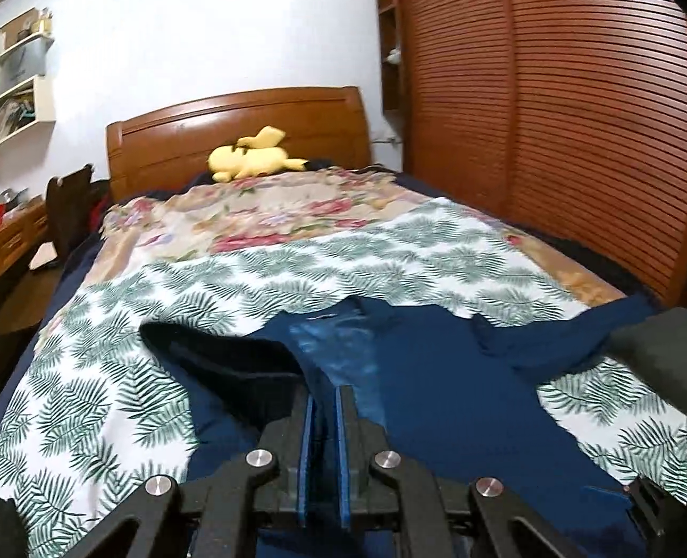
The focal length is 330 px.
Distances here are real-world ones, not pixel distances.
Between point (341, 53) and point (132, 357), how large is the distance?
76.87 inches

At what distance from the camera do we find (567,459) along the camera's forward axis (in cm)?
28.5

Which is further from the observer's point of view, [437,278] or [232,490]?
[437,278]

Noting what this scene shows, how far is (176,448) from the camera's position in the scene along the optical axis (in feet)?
1.095

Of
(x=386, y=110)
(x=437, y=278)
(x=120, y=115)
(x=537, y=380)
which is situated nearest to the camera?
(x=537, y=380)

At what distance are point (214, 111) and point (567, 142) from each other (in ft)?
5.266

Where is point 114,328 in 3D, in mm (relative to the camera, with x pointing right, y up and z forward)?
(-466, -89, 548)

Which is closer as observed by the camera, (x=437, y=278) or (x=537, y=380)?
(x=537, y=380)

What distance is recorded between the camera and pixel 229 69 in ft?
4.901

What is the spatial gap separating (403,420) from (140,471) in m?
0.340

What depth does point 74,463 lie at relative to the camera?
0.920 ft

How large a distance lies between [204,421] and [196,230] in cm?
86.7

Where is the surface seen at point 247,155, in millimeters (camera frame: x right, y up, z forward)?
(-454, 608, 1476)

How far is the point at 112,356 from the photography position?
48.0 centimetres

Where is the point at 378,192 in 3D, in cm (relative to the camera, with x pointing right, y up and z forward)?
(14.5, 36.0, 132.2)

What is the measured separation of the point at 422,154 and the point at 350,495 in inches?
66.04

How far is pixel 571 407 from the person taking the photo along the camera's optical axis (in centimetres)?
36.7

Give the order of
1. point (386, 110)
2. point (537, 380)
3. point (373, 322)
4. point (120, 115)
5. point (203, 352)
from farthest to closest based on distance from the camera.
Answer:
1. point (386, 110)
2. point (120, 115)
3. point (373, 322)
4. point (537, 380)
5. point (203, 352)

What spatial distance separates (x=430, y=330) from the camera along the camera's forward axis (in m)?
0.520

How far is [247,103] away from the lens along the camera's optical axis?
1.554 metres

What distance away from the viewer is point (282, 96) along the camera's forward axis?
1614 mm

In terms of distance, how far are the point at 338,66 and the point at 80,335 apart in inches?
74.74

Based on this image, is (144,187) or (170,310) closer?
(170,310)
